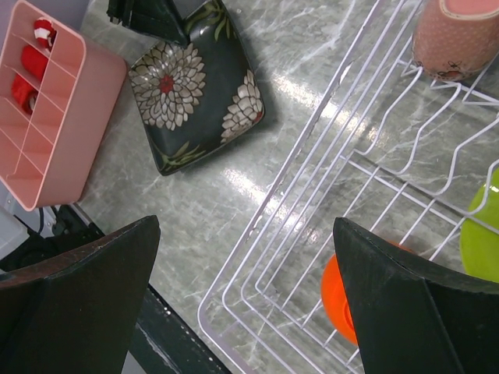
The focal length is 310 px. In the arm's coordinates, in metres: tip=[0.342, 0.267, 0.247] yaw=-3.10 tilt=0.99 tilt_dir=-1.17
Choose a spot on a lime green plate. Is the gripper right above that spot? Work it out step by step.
Lime green plate: at (479, 241)
Where the gripper would land: (348, 205)
Offset right in the image ~ 0.118 m
Offset up in the image ~ -0.026 m
Image right, in the arm's axes = (cos(yaw), sin(yaw)) = (cos(-3.10), sin(-3.10)) = (-0.999, -0.042)
Image up, in the arm's axes = (-sin(yaw), cos(yaw)) = (0.042, -0.999)
Move = offset right * image right + offset up * image up = 0.118 * (-0.999, -0.042) + (-0.026) * (0.042, -0.999) = (-0.119, 0.021) m
Target = tip + move = (0.342, 0.267) + (-0.119, 0.021) = (0.223, 0.288) m
Length of the move = sqrt((-0.119)**2 + 0.021**2) = 0.121 m
Lined up (within 0.02 m)? 0.121 >= 0.02, so no
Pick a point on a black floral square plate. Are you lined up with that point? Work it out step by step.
Black floral square plate: at (198, 97)
Where the gripper would land: (348, 205)
Offset right in the image ~ -0.204 m
Offset up in the image ~ 0.152 m
Image right, in the arm's axes = (cos(yaw), sin(yaw)) = (cos(-3.10), sin(-3.10)) = (-0.999, -0.042)
Image up, in the arm's axes = (-sin(yaw), cos(yaw)) = (0.042, -0.999)
Move = offset right * image right + offset up * image up = -0.204 * (-0.999, -0.042) + 0.152 * (0.042, -0.999) = (0.210, -0.143) m
Target = tip + move = (0.342, 0.267) + (0.210, -0.143) = (0.552, 0.124) m
Length of the move = sqrt(0.210**2 + (-0.143)**2) = 0.254 m
Lined up (within 0.02 m)? 0.254 >= 0.02, so no
